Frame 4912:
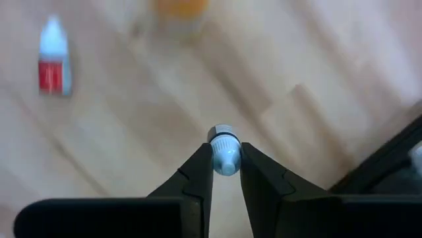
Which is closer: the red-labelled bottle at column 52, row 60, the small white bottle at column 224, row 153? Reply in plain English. When the red-labelled bottle at column 52, row 60 and the small white bottle at column 224, row 153 are compared by distance to the camera, the closer is the small white bottle.
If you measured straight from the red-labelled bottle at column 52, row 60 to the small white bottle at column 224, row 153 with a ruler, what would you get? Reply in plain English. A string stretched from the red-labelled bottle at column 52, row 60 to the small white bottle at column 224, row 153 would measure 13.3 cm.
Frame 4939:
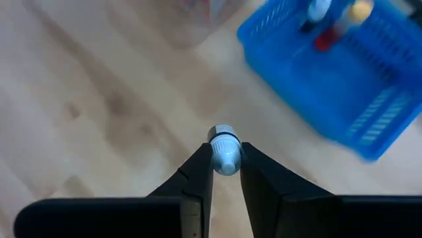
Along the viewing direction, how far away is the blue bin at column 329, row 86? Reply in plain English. From the viewpoint of this photo, the blue bin at column 329, row 86 is 23.1 cm away.
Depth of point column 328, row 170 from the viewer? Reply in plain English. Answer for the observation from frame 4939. Point column 328, row 170 has a depth from the camera of 22.1 cm.
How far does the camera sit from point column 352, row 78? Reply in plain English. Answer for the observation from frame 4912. The range from the camera to point column 352, row 78 is 18.0 cm.
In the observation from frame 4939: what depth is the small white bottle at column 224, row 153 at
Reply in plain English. The small white bottle at column 224, row 153 lies at roughly 9.6 cm from the camera.
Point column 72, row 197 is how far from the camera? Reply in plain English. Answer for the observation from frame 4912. The distance between the camera and point column 72, row 197 comes out to 17.6 cm.
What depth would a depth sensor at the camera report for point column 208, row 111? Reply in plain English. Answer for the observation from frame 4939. The distance between the lens and point column 208, row 111 is 23.0 cm.
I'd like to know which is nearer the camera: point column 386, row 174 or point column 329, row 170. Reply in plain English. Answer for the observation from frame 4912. When point column 386, row 174 and point column 329, row 170 are compared by distance to the camera, the closer is point column 386, row 174.
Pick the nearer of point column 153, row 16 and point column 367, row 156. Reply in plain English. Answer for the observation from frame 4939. Out of point column 153, row 16 and point column 367, row 156, closest to the camera is point column 367, row 156.
